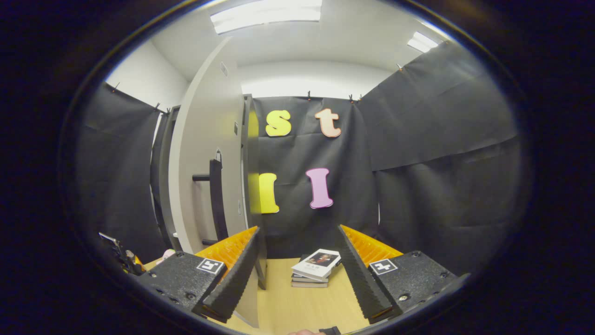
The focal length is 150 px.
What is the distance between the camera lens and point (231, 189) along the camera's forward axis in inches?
13.84

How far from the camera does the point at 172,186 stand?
11.1 cm

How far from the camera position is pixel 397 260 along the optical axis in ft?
0.210

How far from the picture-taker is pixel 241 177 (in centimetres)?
48.3

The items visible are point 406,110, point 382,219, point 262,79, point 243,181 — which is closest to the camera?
point 243,181

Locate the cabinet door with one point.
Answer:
(204, 172)

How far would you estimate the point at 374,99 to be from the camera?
0.851 m

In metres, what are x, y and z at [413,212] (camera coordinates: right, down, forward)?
(0.656, 0.273, 0.639)

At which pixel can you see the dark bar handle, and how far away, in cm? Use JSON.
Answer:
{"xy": [216, 200], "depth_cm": 14.5}

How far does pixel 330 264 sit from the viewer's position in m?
0.608

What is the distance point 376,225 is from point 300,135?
0.946 meters

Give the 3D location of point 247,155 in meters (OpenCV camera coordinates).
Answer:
(-0.177, -0.062, 0.496)

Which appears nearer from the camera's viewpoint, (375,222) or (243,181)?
(243,181)

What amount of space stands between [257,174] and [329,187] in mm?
502

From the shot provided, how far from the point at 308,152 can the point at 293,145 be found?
0.129 meters

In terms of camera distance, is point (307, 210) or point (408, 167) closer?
point (408, 167)

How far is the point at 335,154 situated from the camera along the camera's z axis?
3.271 ft

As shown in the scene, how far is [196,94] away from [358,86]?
148.9cm

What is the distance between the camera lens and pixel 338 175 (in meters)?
0.982
